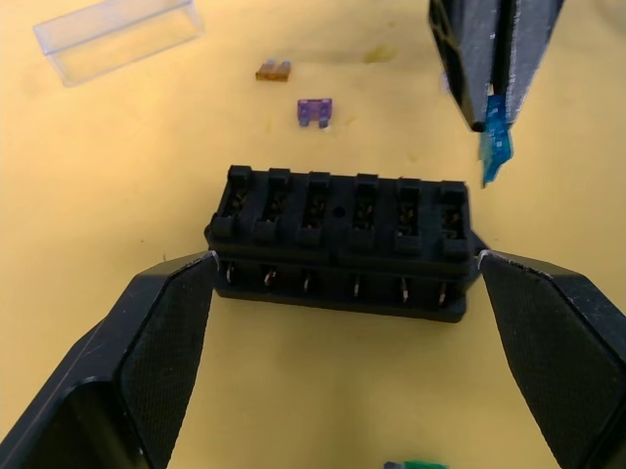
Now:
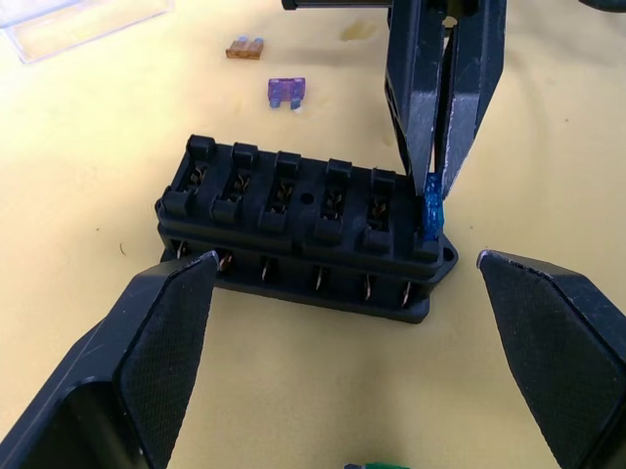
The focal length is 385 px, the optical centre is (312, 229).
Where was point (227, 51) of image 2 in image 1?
[256, 73]
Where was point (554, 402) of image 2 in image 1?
on the gripper
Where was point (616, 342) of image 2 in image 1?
on the gripper
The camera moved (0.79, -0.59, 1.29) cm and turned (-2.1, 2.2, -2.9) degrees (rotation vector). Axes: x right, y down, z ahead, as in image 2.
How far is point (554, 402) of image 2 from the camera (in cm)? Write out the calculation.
Same point in image 1: it moves with the camera, so can't triangulate
Depth by eye ≈ 7.0 cm
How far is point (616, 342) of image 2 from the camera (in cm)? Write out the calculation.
Same point in image 1: it moves with the camera, so can't triangulate
Depth by eye ≈ 6.0 cm
